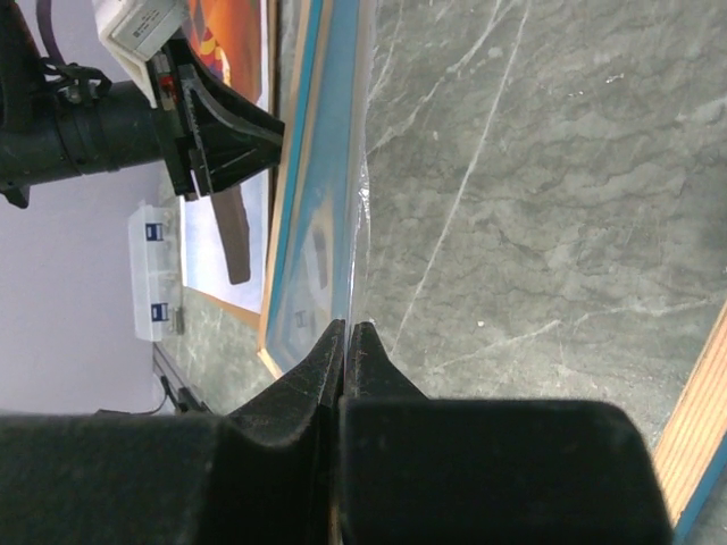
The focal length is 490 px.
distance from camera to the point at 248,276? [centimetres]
Around 50.5 centimetres.
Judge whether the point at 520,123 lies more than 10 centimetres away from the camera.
Yep.
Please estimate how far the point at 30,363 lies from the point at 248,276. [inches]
Around 20.7 inches.
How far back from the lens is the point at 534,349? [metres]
Around 0.232 metres.
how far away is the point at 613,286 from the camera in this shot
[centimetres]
Around 19.8 centimetres.
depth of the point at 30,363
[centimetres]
Around 79.3 centimetres.
